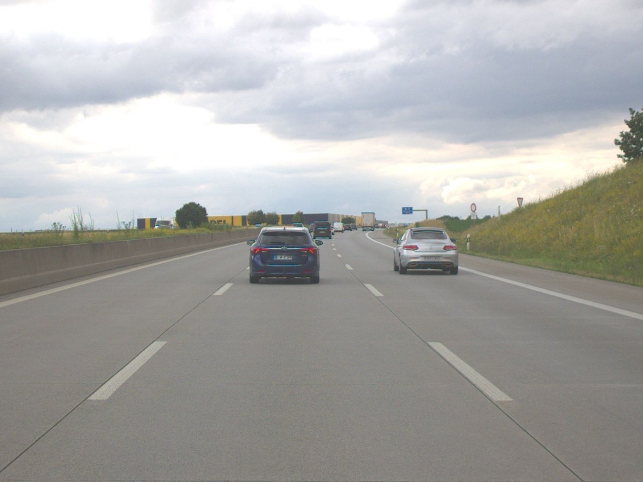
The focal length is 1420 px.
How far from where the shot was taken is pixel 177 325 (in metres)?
21.1

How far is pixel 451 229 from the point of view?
1660 inches

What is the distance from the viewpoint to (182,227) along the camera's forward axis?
74986mm

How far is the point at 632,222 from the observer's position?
60.7 metres

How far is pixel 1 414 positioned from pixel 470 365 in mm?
5846

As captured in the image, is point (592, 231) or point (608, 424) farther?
point (592, 231)

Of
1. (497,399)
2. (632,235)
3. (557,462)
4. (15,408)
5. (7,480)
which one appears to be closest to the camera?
(7,480)

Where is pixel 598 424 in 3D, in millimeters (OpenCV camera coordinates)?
(2119, 1398, 10878)

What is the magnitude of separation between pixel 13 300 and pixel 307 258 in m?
8.63

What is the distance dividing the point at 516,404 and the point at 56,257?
79.2 feet

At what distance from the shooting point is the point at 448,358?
1614 centimetres

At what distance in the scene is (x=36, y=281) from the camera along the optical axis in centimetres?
3178

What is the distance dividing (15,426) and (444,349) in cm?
774

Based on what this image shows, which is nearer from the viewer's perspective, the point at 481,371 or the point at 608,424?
the point at 608,424

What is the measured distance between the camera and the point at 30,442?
979cm

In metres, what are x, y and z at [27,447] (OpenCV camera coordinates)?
(-1.98, 1.38, 9.52)

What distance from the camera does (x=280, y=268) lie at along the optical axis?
1315 inches

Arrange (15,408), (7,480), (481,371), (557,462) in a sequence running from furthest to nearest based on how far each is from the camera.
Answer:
1. (481,371)
2. (15,408)
3. (557,462)
4. (7,480)

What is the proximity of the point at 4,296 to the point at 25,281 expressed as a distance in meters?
2.25

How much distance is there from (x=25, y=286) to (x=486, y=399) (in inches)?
778

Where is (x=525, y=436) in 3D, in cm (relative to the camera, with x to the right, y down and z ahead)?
(147, 140, 1020)

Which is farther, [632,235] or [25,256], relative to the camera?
[632,235]

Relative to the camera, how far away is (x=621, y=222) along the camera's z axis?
65.3m
